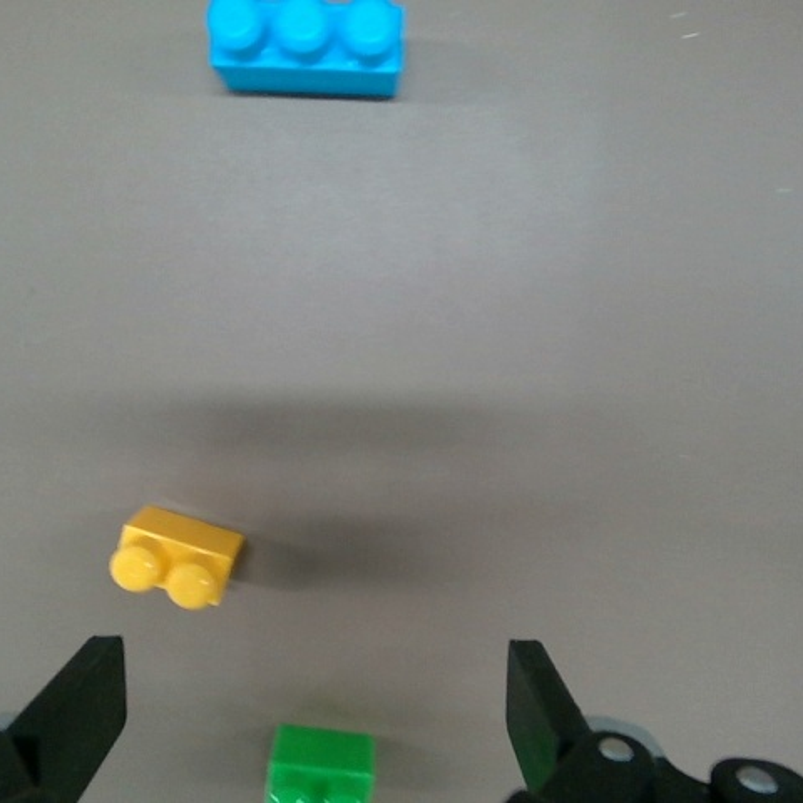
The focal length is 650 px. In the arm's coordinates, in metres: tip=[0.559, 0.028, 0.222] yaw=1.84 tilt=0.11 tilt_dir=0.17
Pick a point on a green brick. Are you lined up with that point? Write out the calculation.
Green brick: at (318, 765)
Spot straight below the gripper: (346, 437)
Offset right in the image ≈ -0.020 m
Offset up in the image ≈ -0.196 m
Image right, in the arm's axes = (cos(yaw), sin(yaw)) = (cos(1.84), sin(1.84)) = (-0.266, 0.964)
Image up, in the arm's axes = (-sin(yaw), cos(yaw)) = (-0.964, -0.266)
Move = offset right × image right + offset up × image up = -0.020 × (-0.266, 0.964) + (-0.196) × (-0.964, -0.266) = (0.194, 0.033) m
New position = tip + move = (0.559, 0.028) + (0.194, 0.033) = (0.753, 0.061) m
Length of the move = √(0.194² + 0.033²) = 0.197 m
Lined up (within 0.02 m)? 0.197 ≥ 0.02, so no
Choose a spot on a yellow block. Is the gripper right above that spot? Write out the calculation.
Yellow block: at (174, 552)
Spot straight below the gripper: (346, 437)
Offset right in the image ≈ -0.096 m
Offset up in the image ≈ -0.054 m
Image right, in the arm's axes = (cos(yaw), sin(yaw)) = (cos(1.84), sin(1.84)) = (-0.266, 0.964)
Image up, in the arm's axes = (-sin(yaw), cos(yaw)) = (-0.964, -0.266)
Move = offset right × image right + offset up × image up = -0.096 × (-0.266, 0.964) + (-0.054) × (-0.964, -0.266) = (0.078, -0.078) m
New position = tip + move = (0.559, 0.028) + (0.078, -0.078) = (0.637, -0.050) m
Length of the move = √(0.078² + (-0.078)²) = 0.110 m
Lined up (within 0.02 m)? 0.110 ≥ 0.02, so no
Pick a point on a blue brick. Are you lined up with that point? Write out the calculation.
Blue brick: at (271, 46)
Spot straight below the gripper: (346, 437)
Offset right in the image ≈ -0.032 m
Offset up in the image ≈ 0.208 m
Image right, in the arm's axes = (cos(yaw), sin(yaw)) = (cos(1.84), sin(1.84)) = (-0.266, 0.964)
Image up, in the arm's axes = (-sin(yaw), cos(yaw)) = (-0.964, -0.266)
Move = offset right × image right + offset up × image up = -0.032 × (-0.266, 0.964) + 0.208 × (-0.964, -0.266) = (-0.192, -0.086) m
New position = tip + move = (0.559, 0.028) + (-0.192, -0.086) = (0.367, -0.058) m
Length of the move = √((-0.192)² + (-0.086)²) = 0.210 m
Lined up (within 0.02 m)? 0.210 ≥ 0.02, so no
